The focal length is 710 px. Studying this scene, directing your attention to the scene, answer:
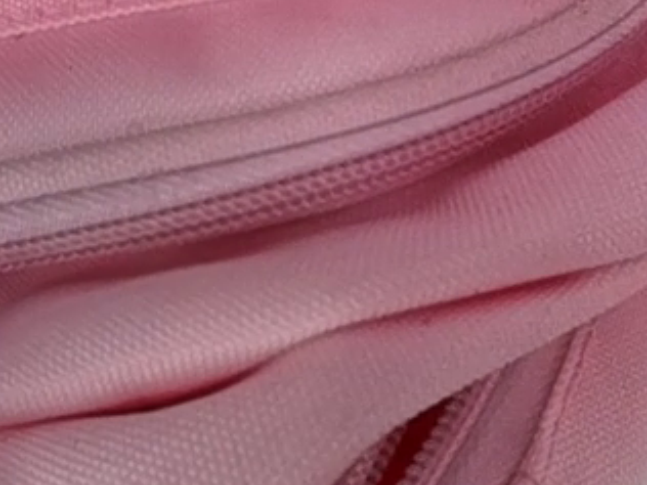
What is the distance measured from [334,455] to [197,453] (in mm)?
15

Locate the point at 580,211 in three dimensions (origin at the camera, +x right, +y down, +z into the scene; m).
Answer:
(0.030, -0.004, 0.079)

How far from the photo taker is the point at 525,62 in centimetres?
8.5

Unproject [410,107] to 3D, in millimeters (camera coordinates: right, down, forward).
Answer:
(11, -16, 84)

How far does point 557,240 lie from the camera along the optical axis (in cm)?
7.8

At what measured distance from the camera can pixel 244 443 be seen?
0.068 meters

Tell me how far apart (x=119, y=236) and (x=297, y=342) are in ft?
0.086

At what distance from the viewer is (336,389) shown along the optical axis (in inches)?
2.86

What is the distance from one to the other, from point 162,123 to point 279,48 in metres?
0.017

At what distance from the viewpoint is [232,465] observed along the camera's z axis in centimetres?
6.7

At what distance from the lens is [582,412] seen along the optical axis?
0.276 ft

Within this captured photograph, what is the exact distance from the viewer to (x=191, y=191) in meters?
0.082

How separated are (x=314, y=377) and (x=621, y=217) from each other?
0.133ft

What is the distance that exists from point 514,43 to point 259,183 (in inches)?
1.44

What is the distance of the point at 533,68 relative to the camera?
85 millimetres

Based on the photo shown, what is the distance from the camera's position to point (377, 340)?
3.01 inches

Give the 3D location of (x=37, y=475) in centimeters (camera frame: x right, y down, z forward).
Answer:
(-2.9, 2.4, 6.6)
